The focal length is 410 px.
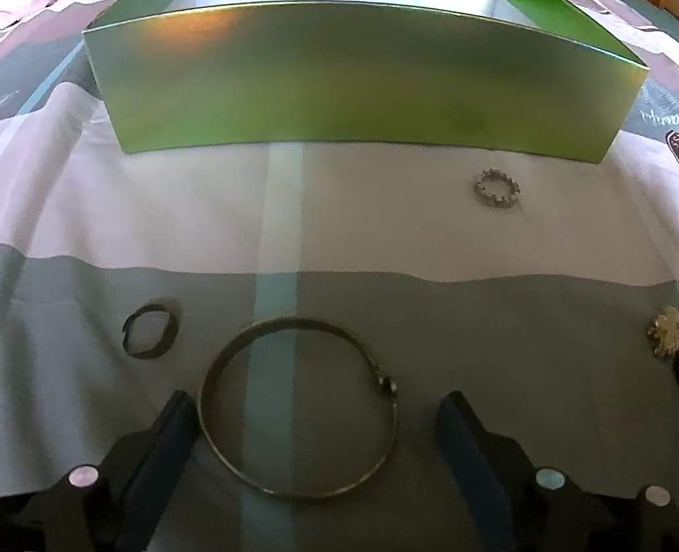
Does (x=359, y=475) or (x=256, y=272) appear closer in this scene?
(x=359, y=475)

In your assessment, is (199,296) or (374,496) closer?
(374,496)

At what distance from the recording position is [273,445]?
0.112 m

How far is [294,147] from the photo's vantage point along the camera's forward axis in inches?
7.36

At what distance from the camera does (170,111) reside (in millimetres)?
164

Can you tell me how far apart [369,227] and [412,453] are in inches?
3.44

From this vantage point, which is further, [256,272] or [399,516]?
[256,272]

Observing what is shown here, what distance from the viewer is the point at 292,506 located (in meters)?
0.102

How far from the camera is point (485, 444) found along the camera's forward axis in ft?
0.283

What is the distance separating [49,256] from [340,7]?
0.510 feet

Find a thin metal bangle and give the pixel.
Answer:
(299, 408)

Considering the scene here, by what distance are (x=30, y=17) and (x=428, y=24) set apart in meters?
0.562

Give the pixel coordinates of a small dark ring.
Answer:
(149, 330)

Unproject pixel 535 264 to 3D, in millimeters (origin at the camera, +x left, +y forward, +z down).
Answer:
(-82, 158, -5)

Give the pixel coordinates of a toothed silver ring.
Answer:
(499,188)

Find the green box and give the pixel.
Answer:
[354, 82]

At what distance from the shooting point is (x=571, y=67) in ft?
0.502

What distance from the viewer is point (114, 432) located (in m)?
0.107

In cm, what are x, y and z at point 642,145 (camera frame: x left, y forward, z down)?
(-23.0, 23.3, -10.0)

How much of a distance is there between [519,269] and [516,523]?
0.113 m

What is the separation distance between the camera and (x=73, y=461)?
9.9 cm
